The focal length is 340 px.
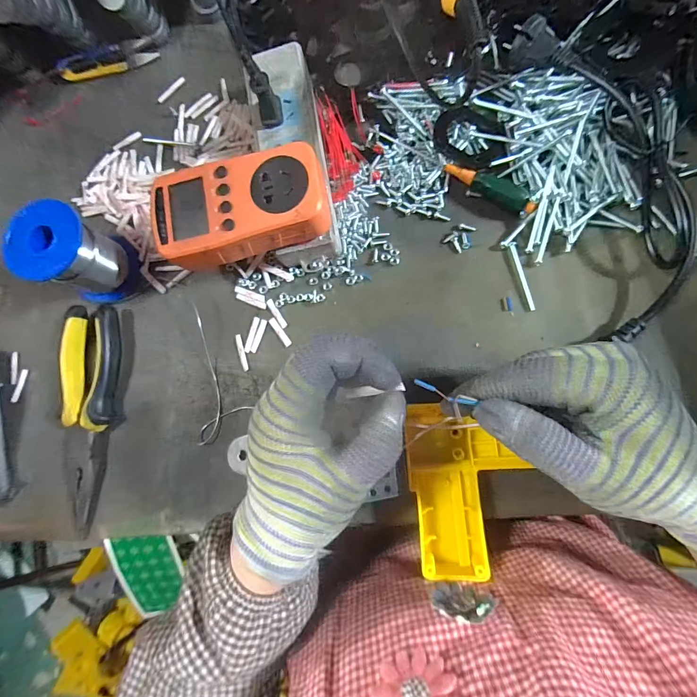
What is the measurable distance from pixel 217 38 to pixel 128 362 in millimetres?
316

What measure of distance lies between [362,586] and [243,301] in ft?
0.774

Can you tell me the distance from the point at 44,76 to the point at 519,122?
0.459 m

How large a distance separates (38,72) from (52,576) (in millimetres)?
1441

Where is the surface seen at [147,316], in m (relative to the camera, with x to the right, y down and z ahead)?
(-0.177, -0.029, 0.301)

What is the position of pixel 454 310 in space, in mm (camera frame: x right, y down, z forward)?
(85, -31, 275)

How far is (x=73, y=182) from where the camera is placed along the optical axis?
331 mm

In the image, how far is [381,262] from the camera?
11.13 inches

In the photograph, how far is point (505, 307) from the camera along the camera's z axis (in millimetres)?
268

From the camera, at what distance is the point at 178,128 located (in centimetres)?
32.0

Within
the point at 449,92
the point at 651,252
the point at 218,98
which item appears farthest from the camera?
the point at 218,98

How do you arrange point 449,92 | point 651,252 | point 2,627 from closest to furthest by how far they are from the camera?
point 651,252 < point 449,92 < point 2,627

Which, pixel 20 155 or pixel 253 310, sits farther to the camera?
pixel 20 155

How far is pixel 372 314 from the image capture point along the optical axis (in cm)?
28.2

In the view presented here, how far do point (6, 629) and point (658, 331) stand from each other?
6.663 feet

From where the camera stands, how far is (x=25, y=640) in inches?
48.10

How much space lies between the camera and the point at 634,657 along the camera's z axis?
16.8cm

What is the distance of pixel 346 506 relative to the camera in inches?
6.62

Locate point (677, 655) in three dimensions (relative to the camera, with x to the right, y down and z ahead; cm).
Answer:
(15.4, 14.4, 16.0)

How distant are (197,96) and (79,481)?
14.07 inches

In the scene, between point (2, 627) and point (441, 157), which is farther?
point (2, 627)

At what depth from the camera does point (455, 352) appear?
0.268 m

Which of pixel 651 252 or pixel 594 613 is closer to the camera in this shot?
pixel 594 613
